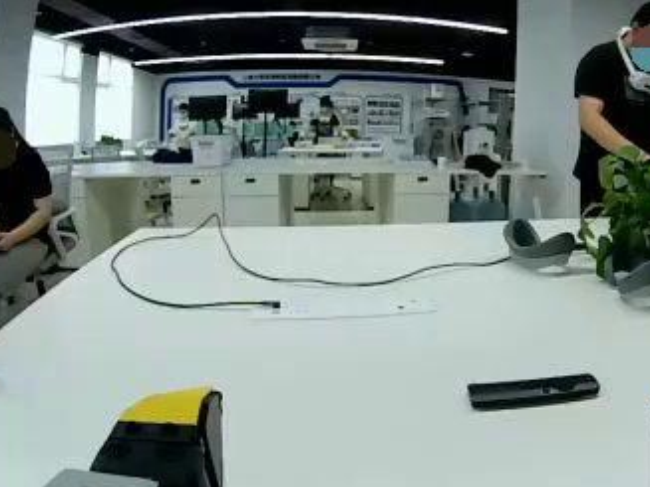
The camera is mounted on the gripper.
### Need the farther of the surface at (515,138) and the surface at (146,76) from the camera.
The surface at (146,76), by depth.

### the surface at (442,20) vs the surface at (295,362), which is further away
The surface at (442,20), I'd say.

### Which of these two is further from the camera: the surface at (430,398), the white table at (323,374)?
It's the white table at (323,374).

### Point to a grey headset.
(539,249)

